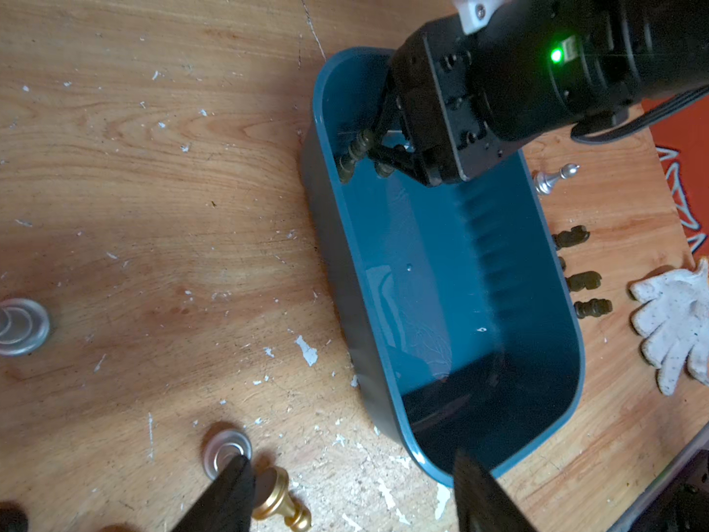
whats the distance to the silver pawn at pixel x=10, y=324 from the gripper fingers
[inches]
The distance from the fingertips to the silver pawn at pixel x=10, y=324 is 6.3 inches.

